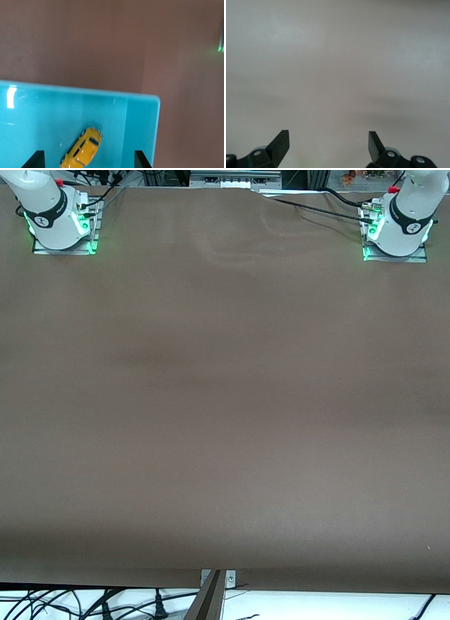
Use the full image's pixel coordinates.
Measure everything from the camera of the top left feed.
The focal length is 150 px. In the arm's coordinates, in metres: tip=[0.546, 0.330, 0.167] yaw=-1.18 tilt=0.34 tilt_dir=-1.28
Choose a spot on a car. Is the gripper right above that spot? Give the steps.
Car: pixel (81, 151)
Spot straight below the gripper: (68, 117)
Offset right in the image ≈ 0.017 m
Offset up in the image ≈ -0.059 m
Image right, in the arm's axes = (cos(yaw), sin(yaw)) = (cos(-1.18), sin(-1.18)) = (0.381, -0.925)
Image up, in the arm's axes = (-sin(yaw), cos(yaw)) = (0.925, 0.381)
Move = offset right · image right + offset up · image up = 0.017 · (0.381, -0.925) + (-0.059) · (0.925, 0.381) = (-0.048, -0.038) m
Target = tip + move = (0.546, 0.330) + (-0.048, -0.038) = (0.498, 0.292) m
Distance to move = √((-0.048)² + (-0.038)²) = 0.061 m
Lined up (within 0.02 m)? 0.061 ≥ 0.02, so no
